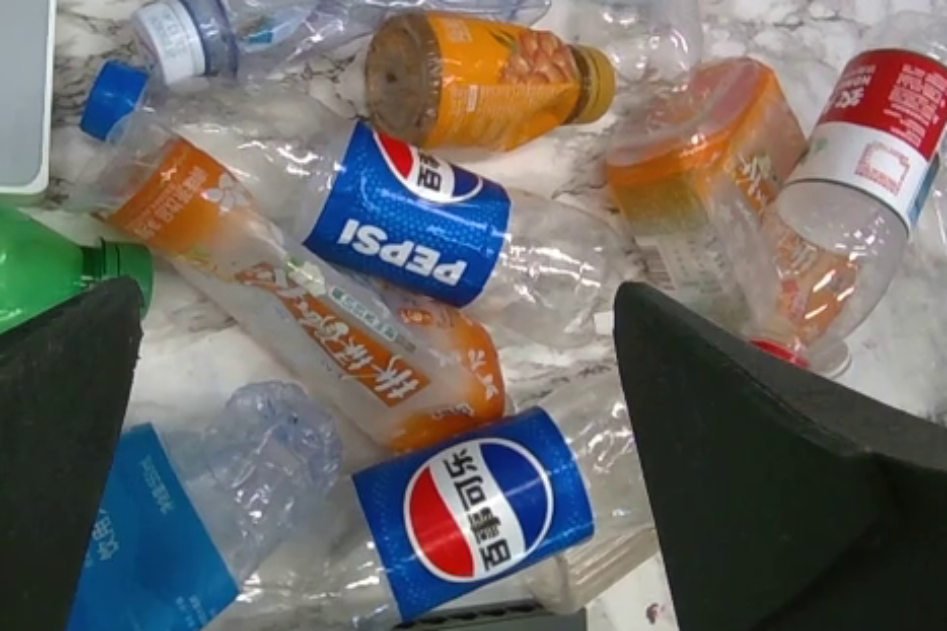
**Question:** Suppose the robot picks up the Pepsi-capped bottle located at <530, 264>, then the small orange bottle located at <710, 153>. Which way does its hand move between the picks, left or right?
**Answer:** Right.

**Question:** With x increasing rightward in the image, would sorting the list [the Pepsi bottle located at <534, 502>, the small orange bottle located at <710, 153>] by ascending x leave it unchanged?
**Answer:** Yes.

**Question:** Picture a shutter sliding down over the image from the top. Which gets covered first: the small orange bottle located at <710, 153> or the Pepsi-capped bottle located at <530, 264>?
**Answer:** The small orange bottle.

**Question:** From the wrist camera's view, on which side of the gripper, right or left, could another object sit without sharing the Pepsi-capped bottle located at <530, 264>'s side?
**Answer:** Left.

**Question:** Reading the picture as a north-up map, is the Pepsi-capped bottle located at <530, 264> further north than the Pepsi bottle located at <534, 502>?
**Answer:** Yes.

